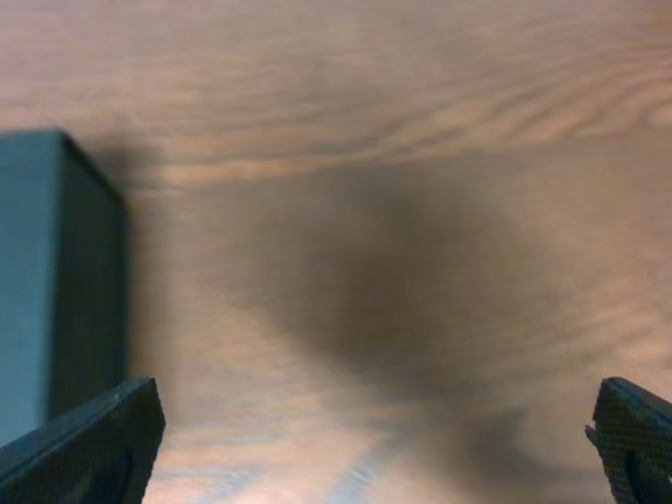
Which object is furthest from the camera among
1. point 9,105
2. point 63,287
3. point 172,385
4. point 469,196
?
point 9,105

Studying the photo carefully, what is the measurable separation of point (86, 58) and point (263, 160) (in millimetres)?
171

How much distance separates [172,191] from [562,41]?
345 millimetres

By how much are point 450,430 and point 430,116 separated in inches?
8.90

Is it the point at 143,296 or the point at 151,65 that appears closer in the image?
the point at 143,296

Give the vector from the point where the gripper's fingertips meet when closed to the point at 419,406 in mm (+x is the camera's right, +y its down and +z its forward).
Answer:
(42, 57, 171)

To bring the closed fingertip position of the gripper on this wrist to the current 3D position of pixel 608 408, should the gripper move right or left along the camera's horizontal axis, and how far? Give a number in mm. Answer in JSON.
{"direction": "right", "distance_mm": 47}

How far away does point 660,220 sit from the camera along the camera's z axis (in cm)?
31.1

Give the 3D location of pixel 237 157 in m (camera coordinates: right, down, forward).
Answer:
(-0.070, -0.068, 0.333)

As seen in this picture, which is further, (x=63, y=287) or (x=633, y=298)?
(x=633, y=298)

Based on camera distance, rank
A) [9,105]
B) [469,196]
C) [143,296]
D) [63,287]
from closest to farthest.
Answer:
[63,287]
[143,296]
[469,196]
[9,105]

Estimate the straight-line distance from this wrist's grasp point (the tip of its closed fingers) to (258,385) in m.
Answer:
0.19

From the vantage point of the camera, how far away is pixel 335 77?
36.2 centimetres

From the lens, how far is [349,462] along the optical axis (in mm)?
255

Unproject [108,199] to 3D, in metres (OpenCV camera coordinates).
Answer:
(-0.140, -0.033, 0.292)

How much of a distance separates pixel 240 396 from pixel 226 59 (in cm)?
26.0

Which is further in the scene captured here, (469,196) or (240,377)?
(469,196)

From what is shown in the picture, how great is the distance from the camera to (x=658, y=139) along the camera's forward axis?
338 millimetres

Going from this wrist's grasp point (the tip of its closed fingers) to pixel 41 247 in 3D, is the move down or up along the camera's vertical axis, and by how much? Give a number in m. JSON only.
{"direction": "up", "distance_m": 0.037}

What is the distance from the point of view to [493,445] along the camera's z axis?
25.6 centimetres

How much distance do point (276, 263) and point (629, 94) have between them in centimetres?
31.9

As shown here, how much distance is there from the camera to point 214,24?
383 millimetres

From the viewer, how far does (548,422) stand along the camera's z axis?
0.26 m

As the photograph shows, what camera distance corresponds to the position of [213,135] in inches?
13.40

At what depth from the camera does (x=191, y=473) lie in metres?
0.26

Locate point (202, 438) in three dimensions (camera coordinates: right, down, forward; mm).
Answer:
(-74, 105, 261)

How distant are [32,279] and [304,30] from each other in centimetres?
28.2
